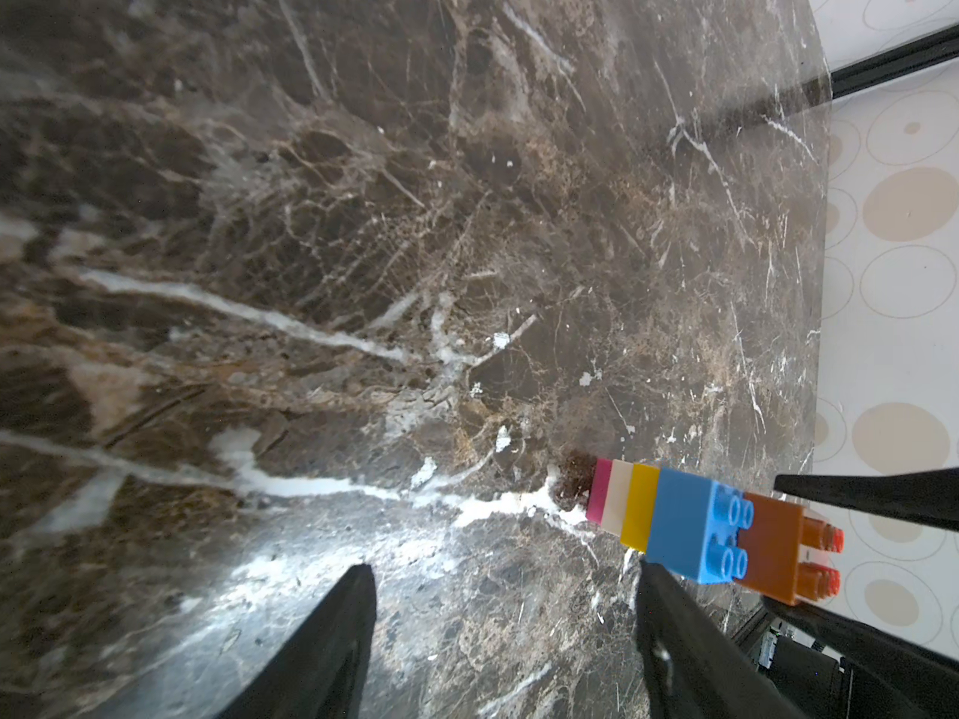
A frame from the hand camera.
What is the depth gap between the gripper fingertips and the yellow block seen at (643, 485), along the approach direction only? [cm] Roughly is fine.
The yellow block seen at (643, 485): 6 centimeters.
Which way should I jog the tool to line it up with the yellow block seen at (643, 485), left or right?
Right, that's it.
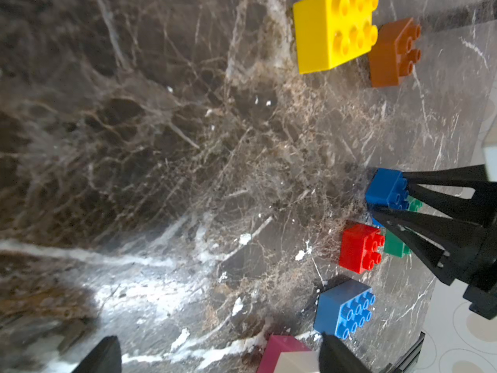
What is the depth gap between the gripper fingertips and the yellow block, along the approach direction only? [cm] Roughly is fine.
The yellow block: 9 centimeters.
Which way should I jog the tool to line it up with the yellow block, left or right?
Right, that's it.
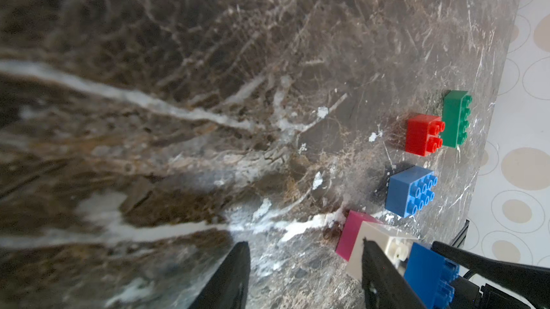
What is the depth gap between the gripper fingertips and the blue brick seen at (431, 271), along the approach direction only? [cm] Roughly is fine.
The blue brick seen at (431, 271): 2 centimeters.
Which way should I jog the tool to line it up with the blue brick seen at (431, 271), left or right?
Right, that's it.
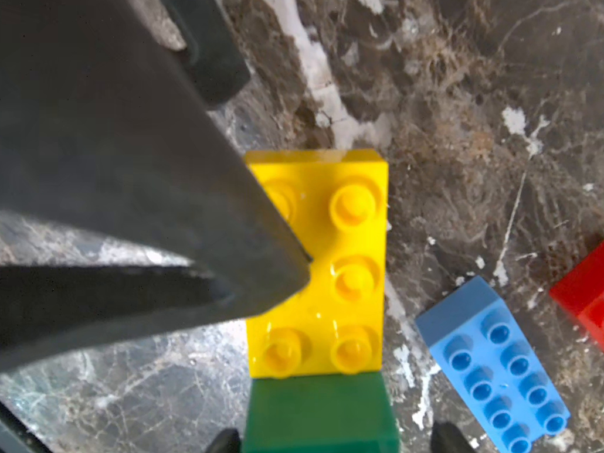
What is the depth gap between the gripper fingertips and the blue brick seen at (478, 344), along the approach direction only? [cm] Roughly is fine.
The blue brick seen at (478, 344): 5 centimeters.
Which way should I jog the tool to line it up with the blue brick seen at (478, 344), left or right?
Right, that's it.
